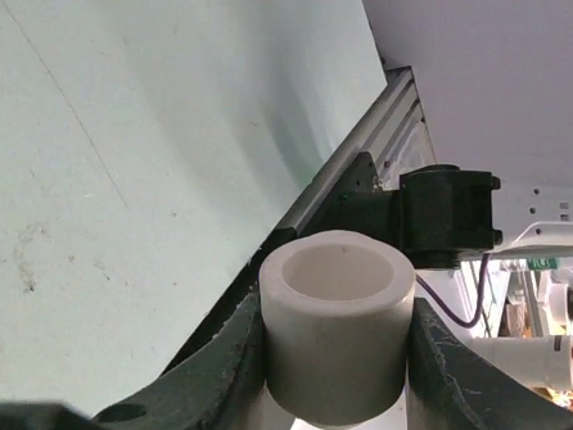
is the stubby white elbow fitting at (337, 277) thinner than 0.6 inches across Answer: no
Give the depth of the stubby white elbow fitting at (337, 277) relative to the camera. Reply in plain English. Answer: From where the picture was taken, the stubby white elbow fitting at (337, 277) is about 13 centimetres away.
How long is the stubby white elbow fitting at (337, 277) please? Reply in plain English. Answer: The object referred to as the stubby white elbow fitting at (337, 277) is roughly 5 centimetres long.
